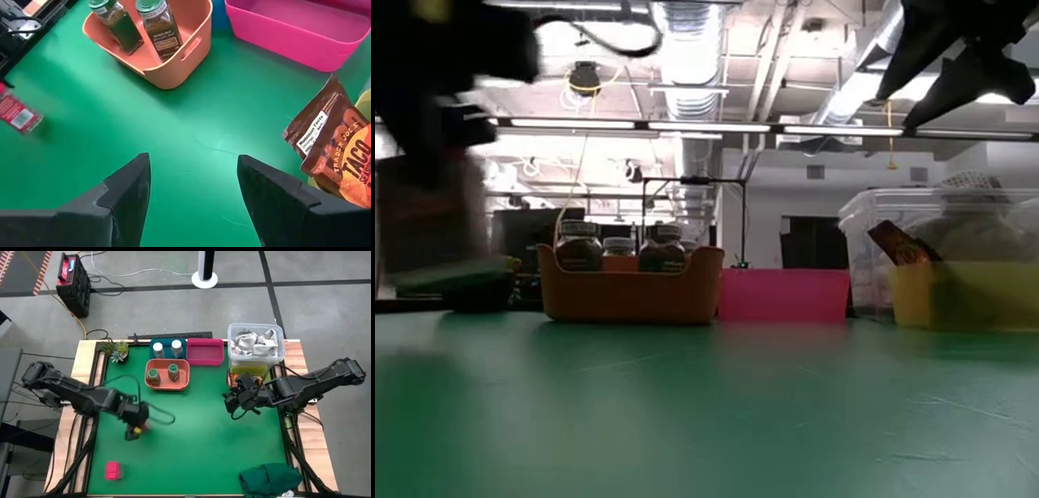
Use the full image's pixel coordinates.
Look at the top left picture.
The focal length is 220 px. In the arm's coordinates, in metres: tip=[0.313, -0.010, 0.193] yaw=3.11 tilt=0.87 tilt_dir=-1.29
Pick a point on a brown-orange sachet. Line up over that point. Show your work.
Brown-orange sachet: pixel (342, 154)
Where the gripper would land: (237, 206)
Offset right in the picture ≈ 0.105 m
Offset up in the picture ≈ 0.036 m
Picture right, in the arm's axes = (cos(yaw), sin(yaw)) = (cos(3.11), sin(3.11)) = (-1.000, 0.032)
Picture up, in the arm's axes = (-sin(yaw), cos(yaw)) = (-0.032, -1.000)
Move = offset right · picture right + offset up · picture up = 0.105 · (-1.000, 0.032) + 0.036 · (-0.032, -1.000) = (-0.106, -0.033) m
Target = tip + move = (0.313, -0.010) + (-0.106, -0.033) = (0.207, -0.043) m
Length of the move = √((-0.106)² + (-0.033)²) = 0.111 m
Lined up already (within 0.02 m)? 0.111 ≥ 0.02, so no
